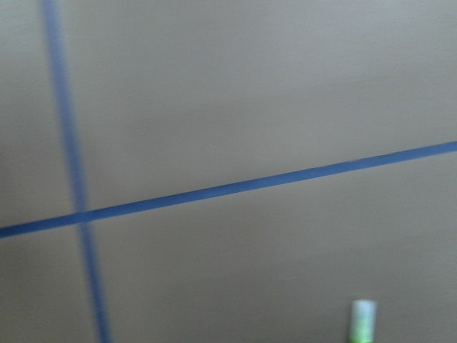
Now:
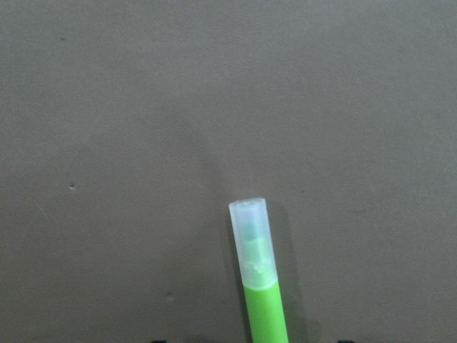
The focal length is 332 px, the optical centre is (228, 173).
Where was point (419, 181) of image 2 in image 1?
out of view
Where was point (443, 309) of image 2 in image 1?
out of view
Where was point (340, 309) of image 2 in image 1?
out of view
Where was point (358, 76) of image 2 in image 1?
out of view
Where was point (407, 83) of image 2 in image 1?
out of view
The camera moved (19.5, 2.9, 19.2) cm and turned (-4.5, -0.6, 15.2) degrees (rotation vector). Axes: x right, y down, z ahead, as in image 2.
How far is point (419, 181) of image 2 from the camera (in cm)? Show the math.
Match in image 1: out of view, so can't triangulate
Depth ≈ 14.9 cm
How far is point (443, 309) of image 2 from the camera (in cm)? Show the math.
Match in image 1: out of view, so can't triangulate
Depth ≈ 15.5 cm
